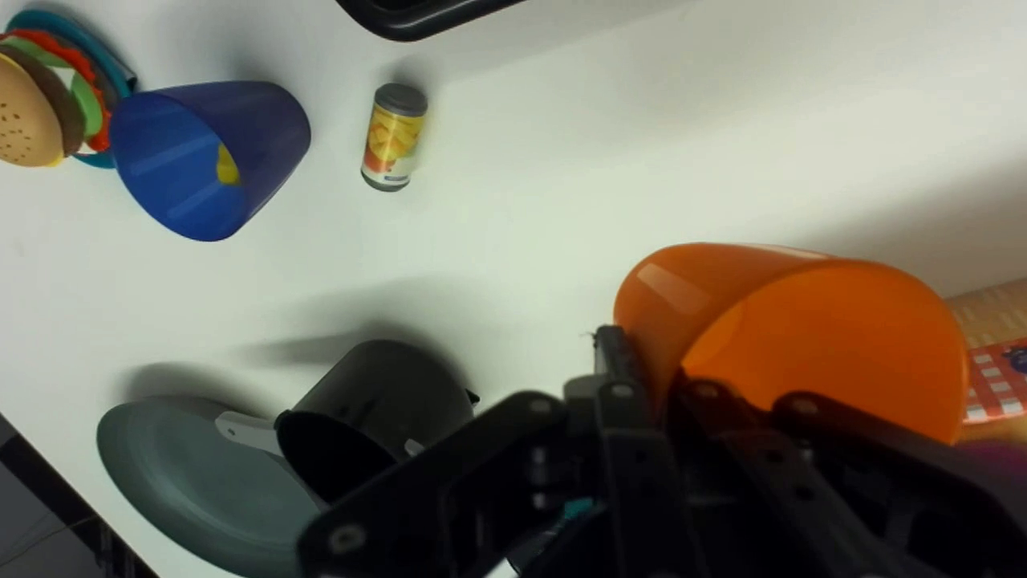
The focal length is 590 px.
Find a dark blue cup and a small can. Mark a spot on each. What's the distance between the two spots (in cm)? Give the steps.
Dark blue cup: pixel (176, 171), depth ~ 32.2 cm
Small can: pixel (401, 101), depth ~ 29.9 cm
Gap in the image plane ~ 13.1 cm
Depth gap = 32.2 - 29.9 = 2.3 cm
Distance = sqrt(gap in the image plane**2 + depth gap**2) = sqrt(13.1**2 + 2.3**2) = 13.3 cm
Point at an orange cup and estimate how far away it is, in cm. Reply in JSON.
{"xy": [779, 319], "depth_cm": 19.2}
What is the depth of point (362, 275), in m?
0.397
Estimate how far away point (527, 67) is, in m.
0.292
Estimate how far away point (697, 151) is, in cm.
29.1
